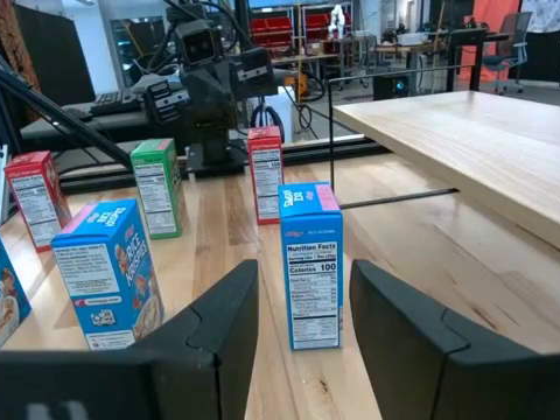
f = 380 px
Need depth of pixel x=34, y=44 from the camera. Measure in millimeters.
2433
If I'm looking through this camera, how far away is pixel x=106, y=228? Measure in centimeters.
27.3
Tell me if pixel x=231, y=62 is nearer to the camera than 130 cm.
Yes
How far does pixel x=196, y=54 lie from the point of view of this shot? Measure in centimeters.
52.7
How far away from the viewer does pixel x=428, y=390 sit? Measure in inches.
2.5
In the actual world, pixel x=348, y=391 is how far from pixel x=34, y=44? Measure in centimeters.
299.4
